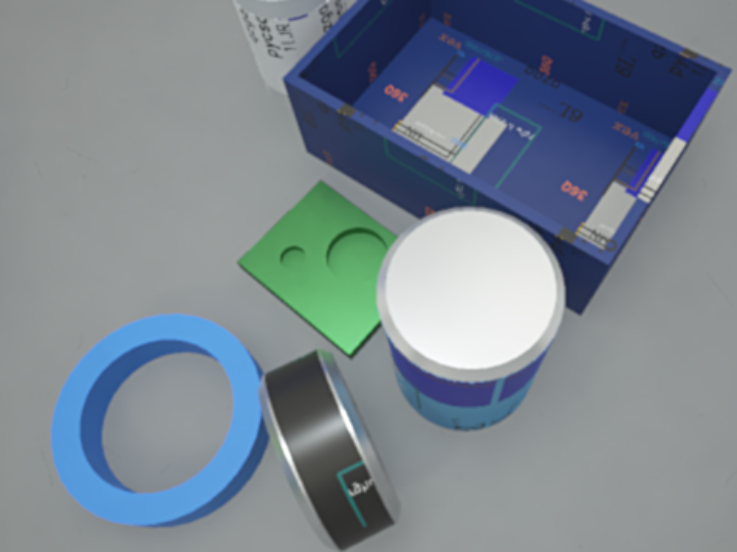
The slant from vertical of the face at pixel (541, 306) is 90°.
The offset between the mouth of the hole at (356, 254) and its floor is 0.7 centimetres.
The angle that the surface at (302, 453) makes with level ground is 10°.
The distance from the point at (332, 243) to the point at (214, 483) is 14.2 centimetres.
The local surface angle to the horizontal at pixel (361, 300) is 0°.
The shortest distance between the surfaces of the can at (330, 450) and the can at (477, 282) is 2.4 centimetres.
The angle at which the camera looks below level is 66°.
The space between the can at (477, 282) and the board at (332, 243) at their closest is 1.1 centimetres.
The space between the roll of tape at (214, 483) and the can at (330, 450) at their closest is 0.8 centimetres.
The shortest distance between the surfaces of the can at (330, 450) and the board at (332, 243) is 1.9 centimetres.
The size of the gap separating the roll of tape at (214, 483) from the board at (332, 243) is 3.2 centimetres.
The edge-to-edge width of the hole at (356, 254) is 3.5 centimetres.
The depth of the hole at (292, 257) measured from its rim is 0.5 centimetres.
